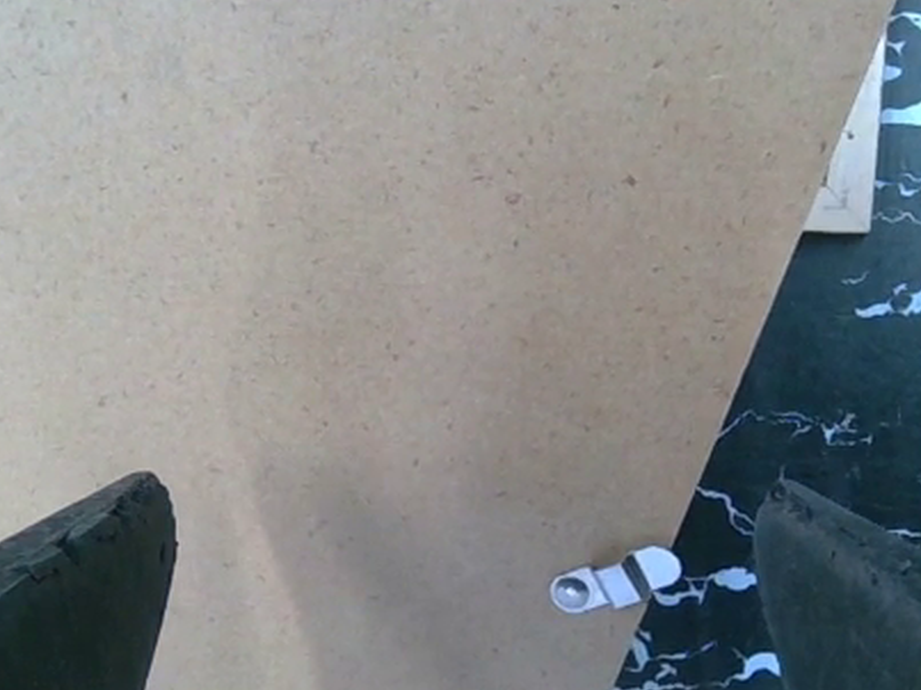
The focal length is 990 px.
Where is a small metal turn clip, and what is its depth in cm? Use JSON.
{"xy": [597, 586], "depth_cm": 15.3}
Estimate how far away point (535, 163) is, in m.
0.136
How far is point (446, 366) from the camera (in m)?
0.148
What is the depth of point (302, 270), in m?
0.149
